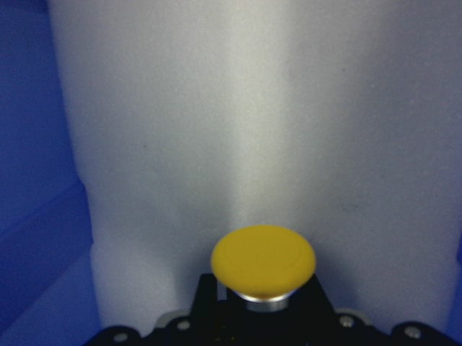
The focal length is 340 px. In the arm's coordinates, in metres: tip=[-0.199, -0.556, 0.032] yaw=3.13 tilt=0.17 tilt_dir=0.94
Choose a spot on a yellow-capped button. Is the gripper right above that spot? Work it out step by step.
Yellow-capped button: at (262, 261)
Where the gripper would land: (257, 289)
Gap right in the picture ≈ 0.004 m
Gap up in the picture ≈ 0.032 m
Picture right, in the arm's axes = (cos(yaw), sin(yaw)) = (cos(3.13), sin(3.13)) = (-1.000, 0.012)
Picture up, in the arm's axes = (-sin(yaw), cos(yaw)) = (-0.012, -1.000)
Move = gap right × picture right + gap up × picture up = 0.004 × (-1.000, 0.012) + 0.032 × (-0.012, -1.000) = (-0.004, -0.032) m
Goal = tip + move = (-0.199, -0.556) + (-0.004, -0.032) = (-0.203, -0.588) m
Length of the move = √((-0.004)² + (-0.032)²) = 0.032 m
Lined up (within 0.02 m)? 0.032 ≥ 0.02, so no
